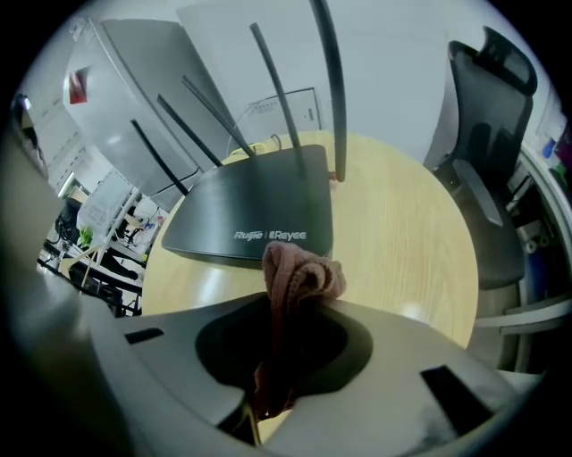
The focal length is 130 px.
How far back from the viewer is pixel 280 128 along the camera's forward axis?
0.525 m

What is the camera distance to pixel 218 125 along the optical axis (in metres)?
0.605

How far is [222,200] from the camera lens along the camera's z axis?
16.7 centimetres

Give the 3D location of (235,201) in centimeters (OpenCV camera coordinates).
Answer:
(-6.4, -3.0, 15.7)

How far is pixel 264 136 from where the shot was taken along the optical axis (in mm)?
584

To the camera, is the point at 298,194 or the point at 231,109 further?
the point at 231,109

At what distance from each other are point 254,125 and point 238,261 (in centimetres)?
67.3

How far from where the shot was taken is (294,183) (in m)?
0.146

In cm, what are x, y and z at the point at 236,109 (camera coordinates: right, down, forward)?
(-23.5, -53.7, 48.2)

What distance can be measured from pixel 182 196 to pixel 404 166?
0.515 metres

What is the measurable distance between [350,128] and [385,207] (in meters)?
0.506

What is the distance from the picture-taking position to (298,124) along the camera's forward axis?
19.08 inches

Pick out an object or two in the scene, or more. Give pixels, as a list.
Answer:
- cloth [298, 274]

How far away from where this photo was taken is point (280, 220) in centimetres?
12.3

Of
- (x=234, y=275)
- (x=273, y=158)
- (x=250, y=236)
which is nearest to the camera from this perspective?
(x=250, y=236)

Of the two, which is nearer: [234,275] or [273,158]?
[234,275]

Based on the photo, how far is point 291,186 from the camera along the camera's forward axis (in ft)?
0.473

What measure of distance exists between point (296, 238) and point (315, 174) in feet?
0.269
